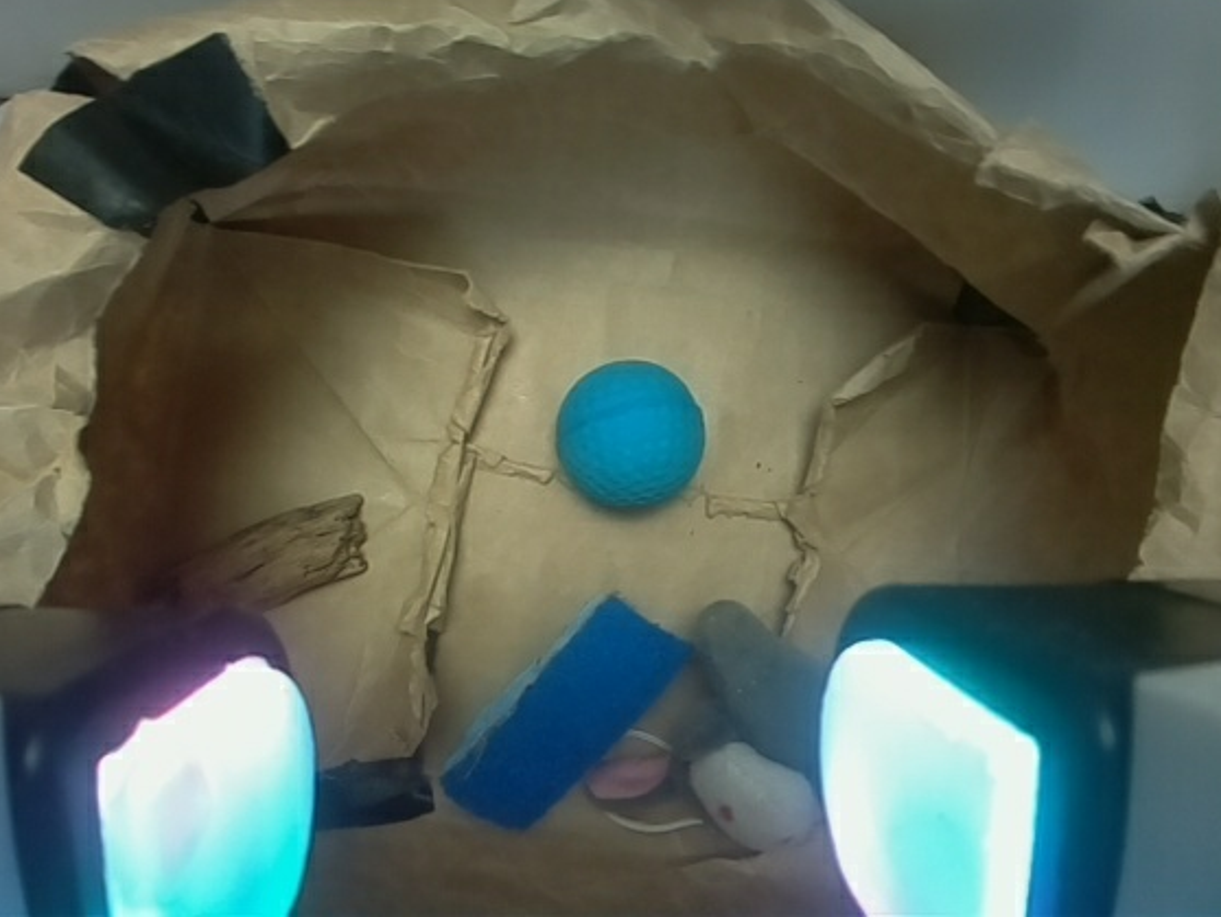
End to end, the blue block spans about 71 millimeters.
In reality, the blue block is 31 millimeters wide.
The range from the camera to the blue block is 197 millimeters.
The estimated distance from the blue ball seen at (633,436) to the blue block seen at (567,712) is 78 millimeters.
